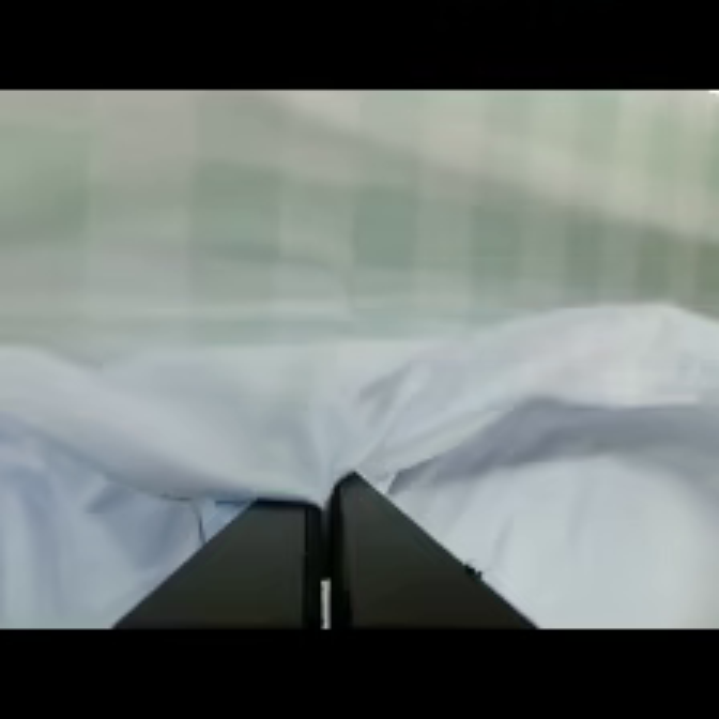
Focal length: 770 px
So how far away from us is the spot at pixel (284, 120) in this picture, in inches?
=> 12.1 in
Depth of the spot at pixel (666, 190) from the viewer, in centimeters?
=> 48.4 cm
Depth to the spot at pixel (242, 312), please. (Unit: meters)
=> 0.306 m
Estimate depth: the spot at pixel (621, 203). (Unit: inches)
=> 17.9 in
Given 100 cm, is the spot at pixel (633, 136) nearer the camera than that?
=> yes
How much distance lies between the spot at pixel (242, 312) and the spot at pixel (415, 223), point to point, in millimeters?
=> 101 mm
